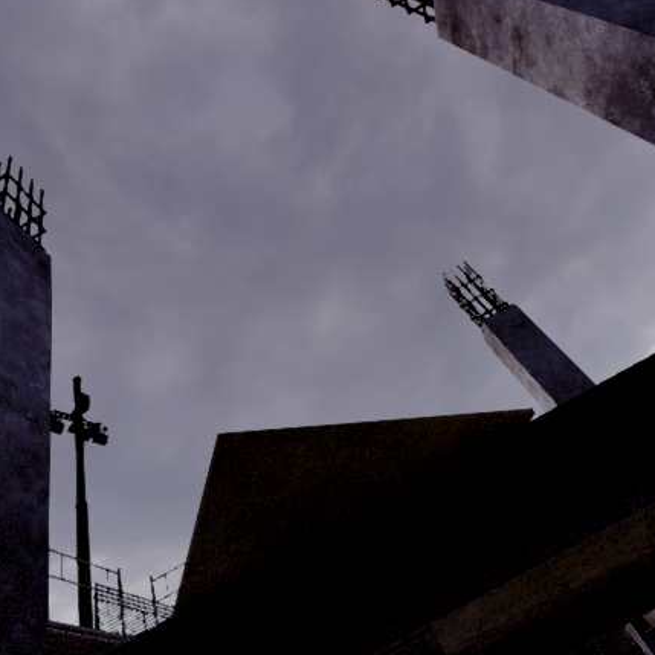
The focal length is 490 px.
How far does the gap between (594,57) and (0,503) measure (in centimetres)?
449

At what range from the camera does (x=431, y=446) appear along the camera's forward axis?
5.39 feet

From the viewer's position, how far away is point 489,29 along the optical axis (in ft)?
13.9

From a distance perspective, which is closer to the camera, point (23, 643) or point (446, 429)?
point (446, 429)

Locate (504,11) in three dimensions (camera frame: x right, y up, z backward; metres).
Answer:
(1.35, 2.35, -3.94)

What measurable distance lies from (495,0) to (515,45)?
35 centimetres

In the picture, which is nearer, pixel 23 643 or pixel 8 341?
pixel 23 643

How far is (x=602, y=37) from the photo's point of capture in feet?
10.4

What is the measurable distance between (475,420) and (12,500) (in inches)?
105

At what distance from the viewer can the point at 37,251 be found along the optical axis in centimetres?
483

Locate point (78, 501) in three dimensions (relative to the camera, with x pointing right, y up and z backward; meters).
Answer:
(-7.76, -5.55, -14.93)

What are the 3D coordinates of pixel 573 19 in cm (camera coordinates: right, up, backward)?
(158, 194, -332)

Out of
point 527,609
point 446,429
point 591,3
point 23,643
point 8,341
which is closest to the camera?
point 446,429

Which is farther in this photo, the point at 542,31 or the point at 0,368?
the point at 542,31

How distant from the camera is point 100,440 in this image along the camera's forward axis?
1856cm

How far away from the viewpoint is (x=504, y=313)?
8109 millimetres

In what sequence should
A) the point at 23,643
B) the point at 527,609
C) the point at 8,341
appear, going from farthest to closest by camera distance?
the point at 527,609, the point at 8,341, the point at 23,643

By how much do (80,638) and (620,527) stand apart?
30.7ft

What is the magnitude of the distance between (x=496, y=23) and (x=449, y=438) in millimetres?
3797

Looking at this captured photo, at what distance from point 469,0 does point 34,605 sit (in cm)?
528

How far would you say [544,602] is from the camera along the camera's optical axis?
14.7 feet

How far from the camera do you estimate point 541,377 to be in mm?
7147

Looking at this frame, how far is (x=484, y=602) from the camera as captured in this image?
355 cm
